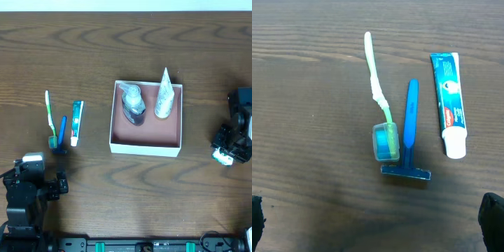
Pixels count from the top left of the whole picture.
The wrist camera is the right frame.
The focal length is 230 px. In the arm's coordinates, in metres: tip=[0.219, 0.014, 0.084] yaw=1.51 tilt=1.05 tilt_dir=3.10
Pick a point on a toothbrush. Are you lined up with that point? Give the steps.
Toothbrush: pixel (376, 88)
Where the gripper would land, going straight down: (369, 240)
Gap right in the picture ≈ 0.009 m
Gap up in the picture ≈ 0.155 m
Picture right, in the arm's axes = (cos(yaw), sin(yaw)) = (cos(1.51), sin(1.51)) = (0.061, 0.998)
Picture up, in the arm's axes = (-sin(yaw), cos(yaw)) = (-0.998, 0.061)
Move = gap right · picture right + gap up · picture up = 0.009 · (0.061, 0.998) + 0.155 · (-0.998, 0.061) = (-0.154, 0.018) m
Goal = tip + move = (0.219, 0.014) + (-0.154, 0.018) = (0.065, 0.032) m
Distance to move = √((-0.154)² + 0.018²) = 0.155 m
Lined up (within 0.02 m)? 0.155 ≥ 0.02, so no
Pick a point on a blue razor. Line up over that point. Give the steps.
Blue razor: pixel (409, 133)
Where the gripper would land, going straight down: (369, 240)
Gap right in the picture ≈ 0.039 m
Gap up in the picture ≈ 0.090 m
Picture right, in the arm's axes = (cos(yaw), sin(yaw)) = (cos(1.51), sin(1.51)) = (0.061, 0.998)
Picture up, in the arm's axes = (-sin(yaw), cos(yaw)) = (-0.998, 0.061)
Move = gap right · picture right + gap up · picture up = 0.039 · (0.061, 0.998) + 0.090 · (-0.998, 0.061) = (-0.087, 0.044) m
Goal = tip + move = (0.219, 0.014) + (-0.087, 0.044) = (0.132, 0.058) m
Distance to move = √((-0.087)² + 0.044²) = 0.097 m
Lined up before moving (within 0.02 m)? 0.097 ≥ 0.02, so no
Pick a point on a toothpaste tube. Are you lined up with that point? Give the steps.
Toothpaste tube: pixel (449, 101)
Where the gripper would land, going straight down: (369, 240)
Gap right in the picture ≈ 0.078 m
Gap up in the picture ≈ 0.118 m
Picture right, in the arm's axes = (cos(yaw), sin(yaw)) = (cos(1.51), sin(1.51)) = (0.061, 0.998)
Picture up, in the arm's axes = (-sin(yaw), cos(yaw)) = (-0.998, 0.061)
Move = gap right · picture right + gap up · picture up = 0.078 · (0.061, 0.998) + 0.118 · (-0.998, 0.061) = (-0.113, 0.085) m
Goal = tip + move = (0.219, 0.014) + (-0.113, 0.085) = (0.106, 0.099) m
Distance to move = √((-0.113)² + 0.085²) = 0.141 m
Lined up (within 0.02 m)? 0.141 ≥ 0.02, so no
